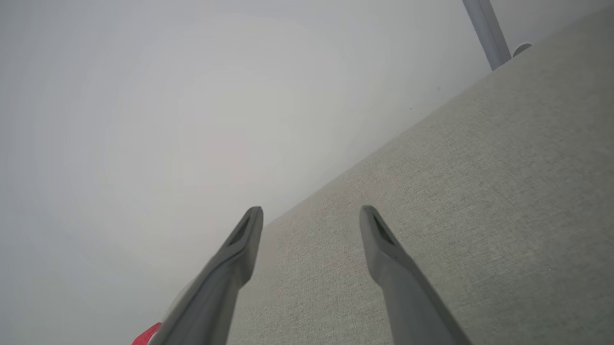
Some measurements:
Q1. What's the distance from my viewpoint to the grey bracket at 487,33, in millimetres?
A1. I'd estimate 438 mm.

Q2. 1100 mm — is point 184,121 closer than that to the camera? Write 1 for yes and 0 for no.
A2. 1

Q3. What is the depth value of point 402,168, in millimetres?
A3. Point 402,168 sits about 297 mm away.

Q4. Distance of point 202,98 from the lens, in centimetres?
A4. Looks like 48.6 cm.

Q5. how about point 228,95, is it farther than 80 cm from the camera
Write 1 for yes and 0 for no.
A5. 0

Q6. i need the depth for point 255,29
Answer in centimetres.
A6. Estimated at 43.1 cm.

